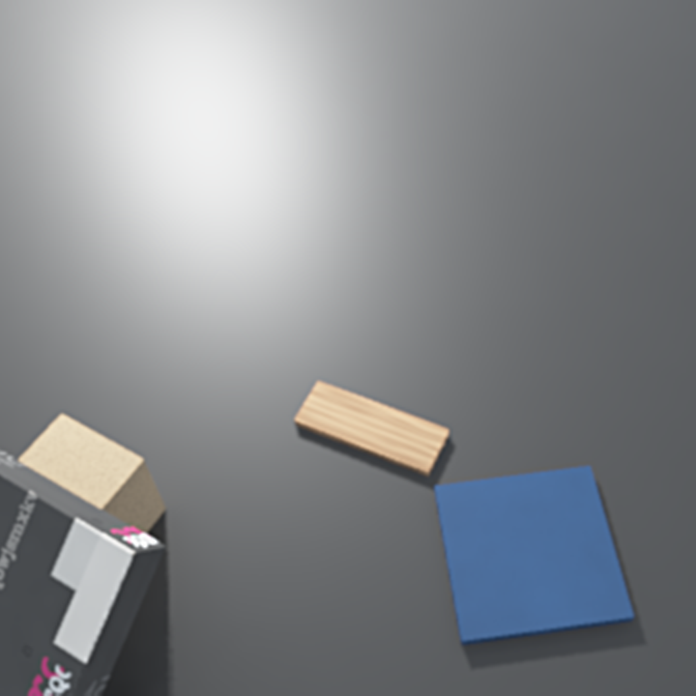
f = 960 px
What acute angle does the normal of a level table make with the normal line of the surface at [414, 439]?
0°
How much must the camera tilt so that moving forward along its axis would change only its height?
37°
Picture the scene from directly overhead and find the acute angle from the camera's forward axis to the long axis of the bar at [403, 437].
59°
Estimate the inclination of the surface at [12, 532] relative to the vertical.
55°
